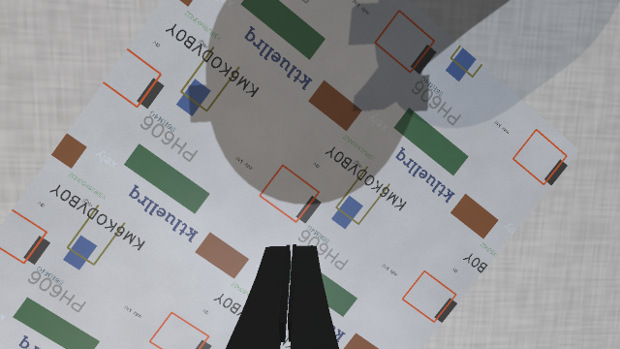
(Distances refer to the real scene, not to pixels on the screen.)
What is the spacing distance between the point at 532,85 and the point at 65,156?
23.3 centimetres

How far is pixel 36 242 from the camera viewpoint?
0.160 meters

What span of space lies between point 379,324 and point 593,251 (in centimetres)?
12.5

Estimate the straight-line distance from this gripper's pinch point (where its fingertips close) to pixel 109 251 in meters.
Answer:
0.116

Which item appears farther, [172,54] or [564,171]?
[564,171]

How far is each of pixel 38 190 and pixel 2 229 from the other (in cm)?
2.6

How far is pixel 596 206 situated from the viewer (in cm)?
18.0

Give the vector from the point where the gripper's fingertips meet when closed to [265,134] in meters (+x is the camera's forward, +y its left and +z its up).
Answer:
(0.067, 0.016, 0.042)

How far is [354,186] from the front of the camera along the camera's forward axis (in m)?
0.168

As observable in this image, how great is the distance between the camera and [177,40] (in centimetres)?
15.4

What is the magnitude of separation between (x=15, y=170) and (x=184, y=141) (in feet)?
0.260

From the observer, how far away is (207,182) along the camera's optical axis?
16.3 centimetres

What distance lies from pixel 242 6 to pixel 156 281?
5.52 inches

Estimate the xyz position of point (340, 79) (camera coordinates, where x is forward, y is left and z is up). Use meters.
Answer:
(0.162, -0.015, 0.046)

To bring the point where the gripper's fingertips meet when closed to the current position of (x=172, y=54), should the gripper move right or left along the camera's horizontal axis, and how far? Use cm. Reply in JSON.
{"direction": "left", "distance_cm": 5.9}

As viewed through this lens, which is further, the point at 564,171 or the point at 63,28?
the point at 564,171

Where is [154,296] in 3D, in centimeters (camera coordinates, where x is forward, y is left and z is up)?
(16.7, 7.8, -6.1)

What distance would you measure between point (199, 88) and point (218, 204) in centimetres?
5.6

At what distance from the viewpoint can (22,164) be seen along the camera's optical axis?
155 mm

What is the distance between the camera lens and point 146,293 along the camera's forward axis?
16.6cm

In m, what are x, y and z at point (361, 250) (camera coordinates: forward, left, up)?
(0.172, -0.027, -0.040)

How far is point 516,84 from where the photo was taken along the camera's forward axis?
0.555ft

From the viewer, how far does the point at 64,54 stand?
0.497 ft
